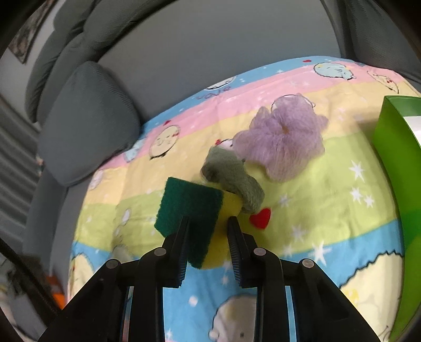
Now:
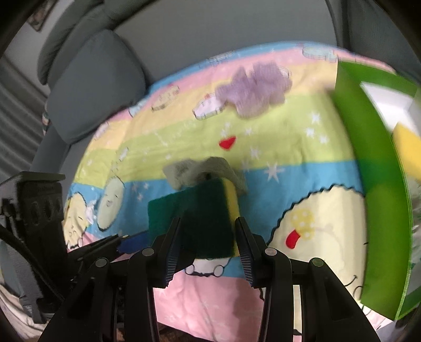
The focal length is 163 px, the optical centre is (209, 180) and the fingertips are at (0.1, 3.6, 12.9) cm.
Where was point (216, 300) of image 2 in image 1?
out of view
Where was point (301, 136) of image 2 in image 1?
[348, 201]
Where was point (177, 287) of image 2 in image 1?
out of view
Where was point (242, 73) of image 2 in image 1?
[264, 114]
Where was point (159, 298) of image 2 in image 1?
out of view
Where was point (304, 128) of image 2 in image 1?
[350, 188]
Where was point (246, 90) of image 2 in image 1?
[276, 143]
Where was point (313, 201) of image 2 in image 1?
[359, 278]
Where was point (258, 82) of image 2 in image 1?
[289, 130]
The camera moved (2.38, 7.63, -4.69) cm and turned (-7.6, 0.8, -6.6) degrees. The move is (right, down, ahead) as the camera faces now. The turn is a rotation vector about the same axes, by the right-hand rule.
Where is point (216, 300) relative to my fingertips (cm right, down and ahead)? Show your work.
In image 1: out of view, so can't triangulate
Depth by eye ≈ 14.0 cm
Right of the camera ≈ 0.8 cm
Down from the camera ≈ 12.9 cm
Offset = (right, down, depth) − fingertips = (0.8, 12.9, 14.0) − (0.1, 3.6, 12.9) = (0.7, 9.3, 1.1) cm
Between the fingers? no
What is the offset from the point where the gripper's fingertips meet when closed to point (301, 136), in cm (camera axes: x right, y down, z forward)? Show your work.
In image 1: (348, 201)
Lens distortion: too large to triangulate
Depth by eye ≈ 17.4 cm
Right of the camera ≈ 11.5 cm
Down from the camera ≈ -5.5 cm
Offset = (right, down, depth) − fingertips = (11.5, -5.5, 17.4) − (0.1, 3.6, 12.9) = (11.4, -9.1, 4.5) cm
Between the fingers? no
